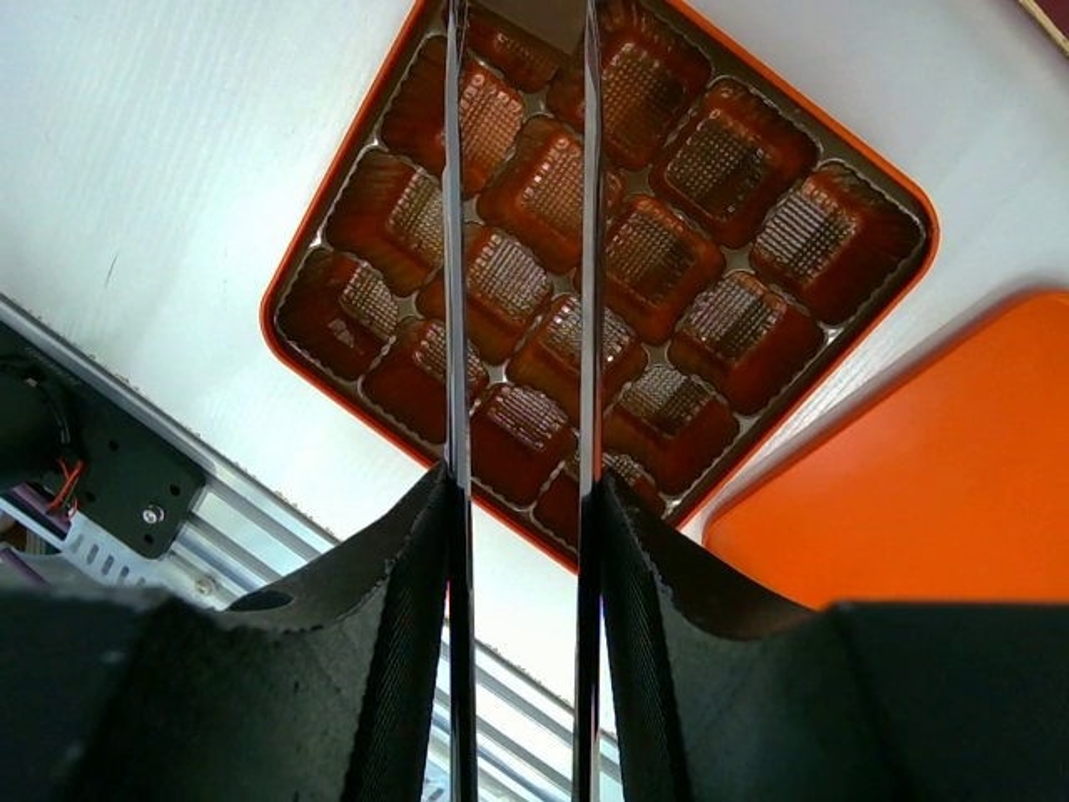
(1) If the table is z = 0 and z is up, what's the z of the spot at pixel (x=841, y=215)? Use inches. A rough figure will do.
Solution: 1 inch
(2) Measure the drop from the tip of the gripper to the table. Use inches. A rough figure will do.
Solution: 6 inches
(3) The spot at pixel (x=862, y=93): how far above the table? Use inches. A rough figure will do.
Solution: 0 inches
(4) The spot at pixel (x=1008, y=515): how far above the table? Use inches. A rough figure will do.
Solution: 0 inches
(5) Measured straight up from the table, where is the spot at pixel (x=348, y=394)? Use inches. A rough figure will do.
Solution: 2 inches
